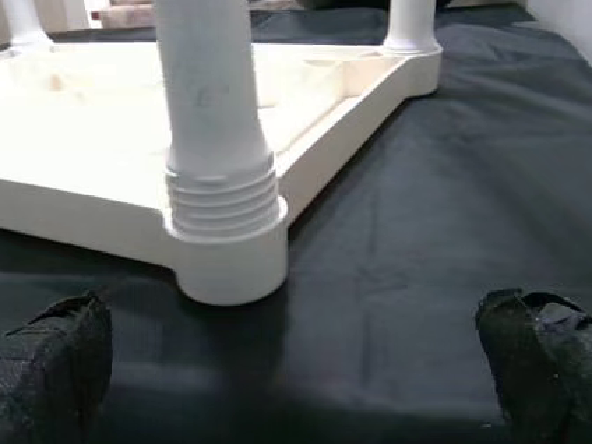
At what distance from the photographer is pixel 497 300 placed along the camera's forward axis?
0.10 meters

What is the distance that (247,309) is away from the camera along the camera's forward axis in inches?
8.55

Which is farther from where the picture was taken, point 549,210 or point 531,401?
point 549,210

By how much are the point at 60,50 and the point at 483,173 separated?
1.606 ft

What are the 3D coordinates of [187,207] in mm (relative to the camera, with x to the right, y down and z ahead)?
(-40, -5, 205)

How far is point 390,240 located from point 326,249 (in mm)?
31

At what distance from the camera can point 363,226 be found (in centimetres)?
27.9

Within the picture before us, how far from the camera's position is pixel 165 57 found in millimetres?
187

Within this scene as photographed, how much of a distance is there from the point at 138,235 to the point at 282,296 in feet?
0.22

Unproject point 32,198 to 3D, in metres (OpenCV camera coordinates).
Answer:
(-0.125, -0.011, 0.256)

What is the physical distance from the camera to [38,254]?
10.27 inches

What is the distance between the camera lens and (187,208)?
0.20 meters

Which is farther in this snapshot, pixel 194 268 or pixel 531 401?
pixel 194 268

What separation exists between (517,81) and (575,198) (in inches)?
8.92

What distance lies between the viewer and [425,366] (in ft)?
0.62

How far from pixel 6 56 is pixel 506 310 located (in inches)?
25.44

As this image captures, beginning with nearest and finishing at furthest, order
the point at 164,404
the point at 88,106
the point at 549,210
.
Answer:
the point at 164,404, the point at 549,210, the point at 88,106

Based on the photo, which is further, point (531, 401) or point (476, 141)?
point (476, 141)

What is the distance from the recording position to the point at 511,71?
521mm

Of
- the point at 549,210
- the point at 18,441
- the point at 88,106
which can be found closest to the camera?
the point at 18,441

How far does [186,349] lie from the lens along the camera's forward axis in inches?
7.75

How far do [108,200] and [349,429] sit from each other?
0.451ft

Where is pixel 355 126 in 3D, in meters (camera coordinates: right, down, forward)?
(0.036, -0.059, 0.355)
